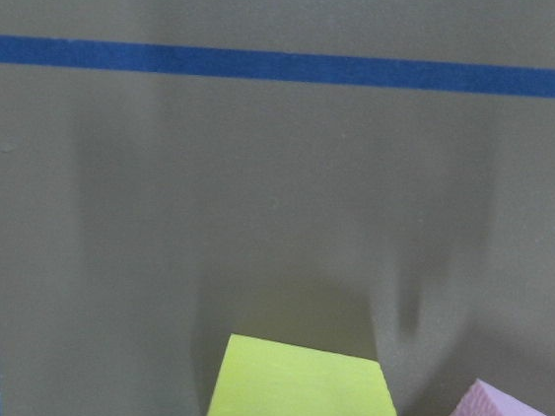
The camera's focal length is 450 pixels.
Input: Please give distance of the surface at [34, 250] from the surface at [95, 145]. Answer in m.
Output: 0.051
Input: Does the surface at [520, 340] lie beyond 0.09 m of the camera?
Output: Yes.
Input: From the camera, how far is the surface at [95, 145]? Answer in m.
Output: 0.172
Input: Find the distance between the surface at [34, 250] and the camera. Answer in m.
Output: 0.181
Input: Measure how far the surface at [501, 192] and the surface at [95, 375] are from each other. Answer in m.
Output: 0.180
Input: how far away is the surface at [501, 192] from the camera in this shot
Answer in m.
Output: 0.172
